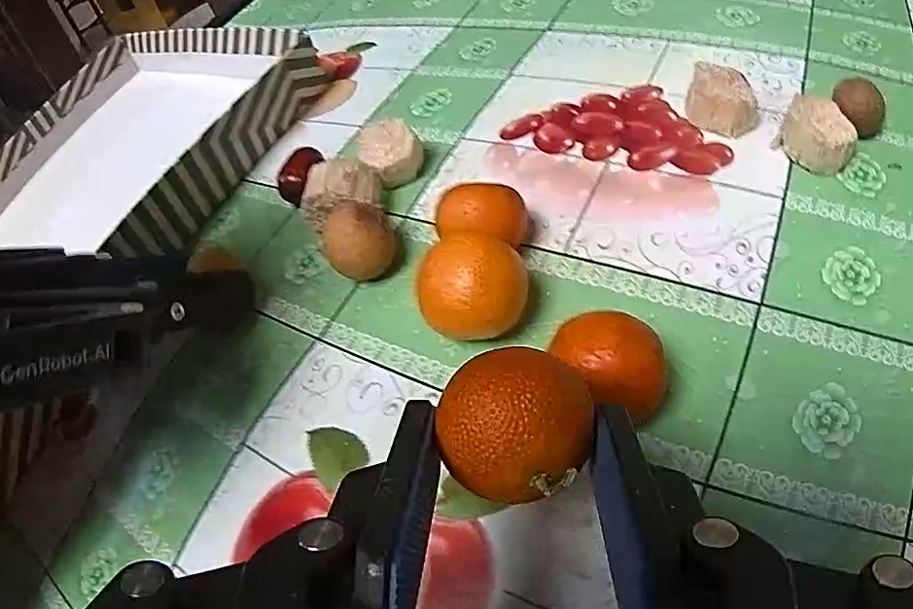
To push the small orange at (511, 418) closer to the small brown fruit at (858, 97), which way in the camera image should the gripper shove it, left or right?
(A) left
(B) right
(B) right

Setting something down next to the small orange at (511, 418) but not between the small brown fruit at (858, 97) and the small orange at (511, 418), which side of the small orange at (511, 418) should it go, left or right?
(A) left
(B) right
(A) left

If this photo were turned upside down, which would then appear lower in it: the small brown fruit at (858, 97) or the small orange at (511, 418)?
(A) the small orange
(B) the small brown fruit
(B) the small brown fruit

